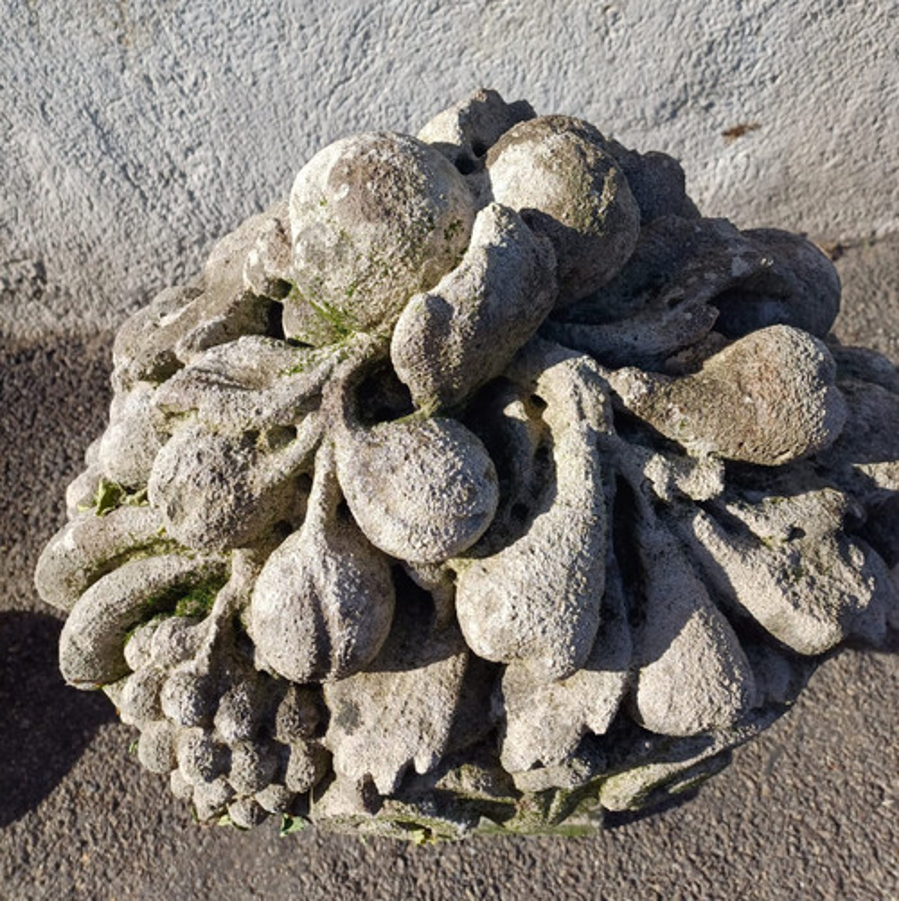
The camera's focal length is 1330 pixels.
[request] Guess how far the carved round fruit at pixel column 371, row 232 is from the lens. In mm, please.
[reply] 596 millimeters
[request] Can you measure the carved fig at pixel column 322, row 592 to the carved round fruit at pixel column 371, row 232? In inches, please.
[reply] 6.4 inches
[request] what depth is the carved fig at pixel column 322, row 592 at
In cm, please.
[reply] 59.7 centimeters
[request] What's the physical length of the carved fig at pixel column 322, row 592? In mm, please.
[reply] 105 millimeters
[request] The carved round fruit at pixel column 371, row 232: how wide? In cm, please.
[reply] 7.8 centimeters
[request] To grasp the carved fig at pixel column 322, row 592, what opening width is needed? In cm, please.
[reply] 6.2 centimeters
